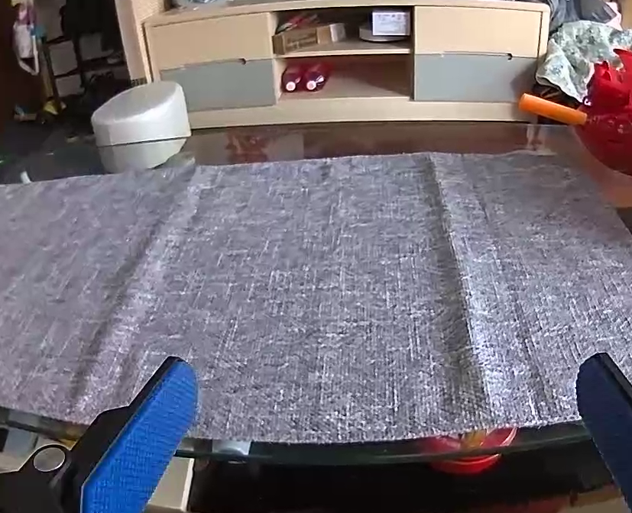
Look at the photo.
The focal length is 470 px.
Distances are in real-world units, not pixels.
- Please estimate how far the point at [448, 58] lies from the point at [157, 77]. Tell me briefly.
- ~1.10 m
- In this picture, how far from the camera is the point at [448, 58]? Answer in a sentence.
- That's 1.50 m.
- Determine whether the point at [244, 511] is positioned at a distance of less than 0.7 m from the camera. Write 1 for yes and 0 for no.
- 1
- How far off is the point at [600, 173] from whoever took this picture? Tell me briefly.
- Estimated at 0.53 m.
